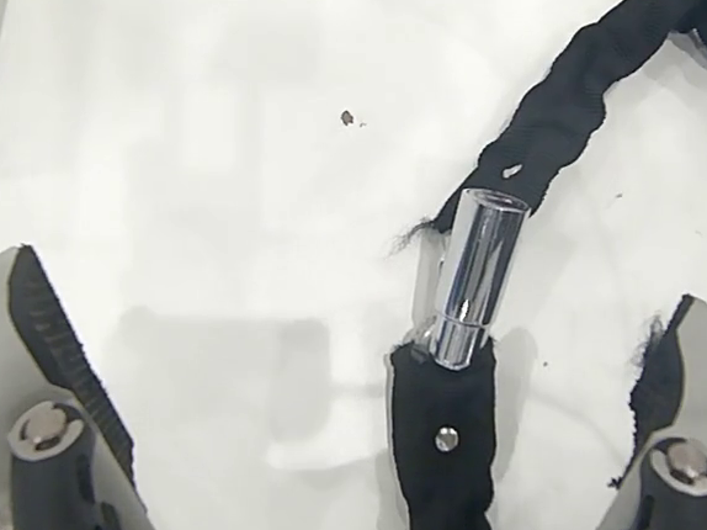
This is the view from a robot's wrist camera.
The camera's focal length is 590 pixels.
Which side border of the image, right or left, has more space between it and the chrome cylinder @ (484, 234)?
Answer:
Left.
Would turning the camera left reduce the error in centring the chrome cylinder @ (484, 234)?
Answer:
No.
